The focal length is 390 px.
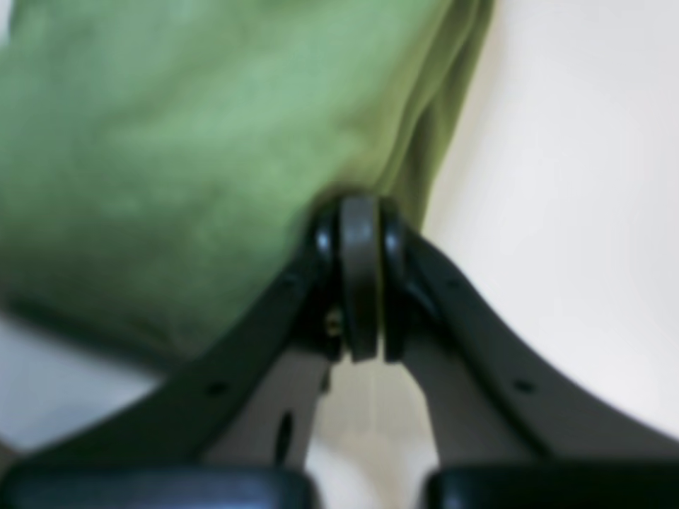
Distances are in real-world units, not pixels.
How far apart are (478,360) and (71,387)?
0.16 m

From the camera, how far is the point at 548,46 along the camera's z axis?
0.15 m

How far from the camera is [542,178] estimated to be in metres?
0.15

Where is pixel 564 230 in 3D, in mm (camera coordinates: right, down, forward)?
(88, -10, 144)

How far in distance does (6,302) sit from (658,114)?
26.9cm

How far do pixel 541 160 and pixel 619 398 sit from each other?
0.10 metres

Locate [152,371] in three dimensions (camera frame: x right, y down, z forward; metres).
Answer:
(-0.071, 0.045, 0.155)

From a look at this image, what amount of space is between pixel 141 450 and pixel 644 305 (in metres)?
0.17

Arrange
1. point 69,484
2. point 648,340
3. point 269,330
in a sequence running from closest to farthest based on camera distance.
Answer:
point 69,484
point 269,330
point 648,340

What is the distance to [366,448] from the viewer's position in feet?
0.47

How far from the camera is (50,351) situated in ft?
0.52

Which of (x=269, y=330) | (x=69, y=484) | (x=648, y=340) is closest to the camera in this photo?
(x=69, y=484)

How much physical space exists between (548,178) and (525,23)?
0.216 ft

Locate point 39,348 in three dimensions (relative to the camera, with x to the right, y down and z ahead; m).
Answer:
(-0.115, 0.036, 0.159)

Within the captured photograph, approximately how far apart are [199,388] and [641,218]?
6.52 inches

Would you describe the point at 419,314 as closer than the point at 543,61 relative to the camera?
Yes

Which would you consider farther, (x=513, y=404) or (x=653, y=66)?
(x=653, y=66)

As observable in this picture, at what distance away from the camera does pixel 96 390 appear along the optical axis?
6.14 inches

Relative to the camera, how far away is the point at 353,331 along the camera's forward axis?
0.10m

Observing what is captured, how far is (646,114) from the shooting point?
5.71 inches

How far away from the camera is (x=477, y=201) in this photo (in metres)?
0.15

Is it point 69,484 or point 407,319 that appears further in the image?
point 407,319

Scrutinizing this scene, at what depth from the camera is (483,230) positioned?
147 mm
